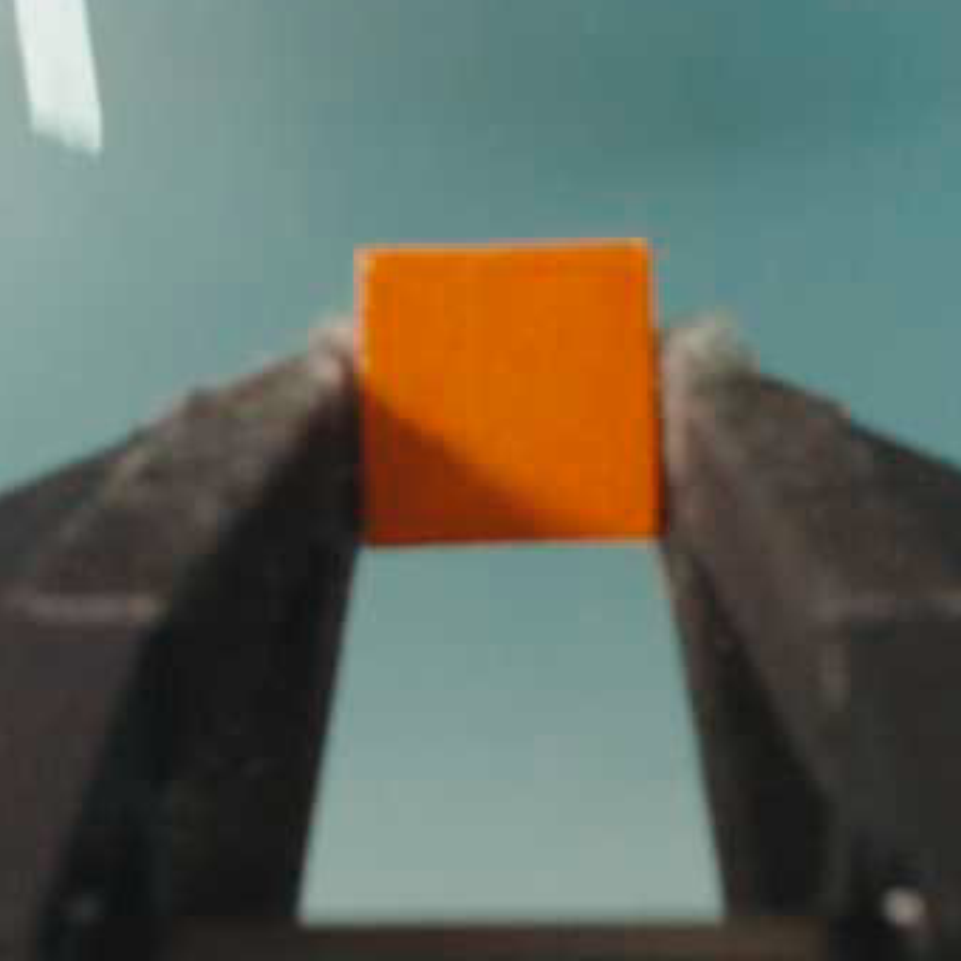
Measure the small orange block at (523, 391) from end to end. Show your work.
True span ~ 2.3 cm
Edges: (363, 396), (654, 388)
Apparent span = sqrt((654 - 363)**2 + (396 - 388)**2) = 291 px
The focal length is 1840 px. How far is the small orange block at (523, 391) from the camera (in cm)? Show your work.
Depth = focal length * true span / apparent span = 1840 * 2.3 / 291 = 14.5 cm
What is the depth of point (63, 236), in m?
0.309
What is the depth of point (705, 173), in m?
0.300
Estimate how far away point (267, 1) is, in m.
0.308
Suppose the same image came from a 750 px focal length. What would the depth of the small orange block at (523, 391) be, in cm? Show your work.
Depth = focal length * true span / apparent span = 750 * 2.3 / 291 = 5.9 cm
